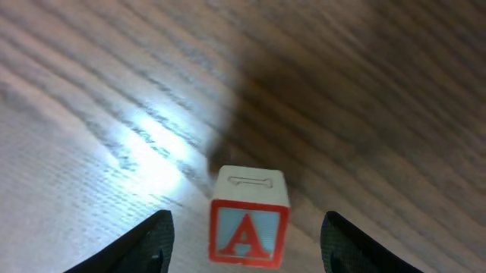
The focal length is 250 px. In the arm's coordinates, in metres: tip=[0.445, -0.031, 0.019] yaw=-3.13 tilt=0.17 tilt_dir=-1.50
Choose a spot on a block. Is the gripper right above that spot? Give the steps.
Block: at (250, 224)
Going straight down, the gripper lands at: (242, 223)
Gap right in the image ≈ 0.003 m
Gap up in the image ≈ 0.001 m
Image right, in the arm's axes = (cos(yaw), sin(yaw)) = (cos(-3.13), sin(-3.13)) = (-1.000, -0.012)
Image up, in the arm's axes = (-sin(yaw), cos(yaw)) = (0.012, -1.000)
Move = gap right · image right + gap up · image up = 0.003 · (-1.000, -0.012) + 0.001 · (0.012, -1.000) = (-0.003, -0.001) m
Target = tip + move = (0.445, -0.031) + (-0.003, -0.001) = (0.442, -0.032) m
Length of the move = √((-0.003)² + (-0.001)²) = 0.003 m
Lined up (within 0.02 m)? 0.003 < 0.02, so yes
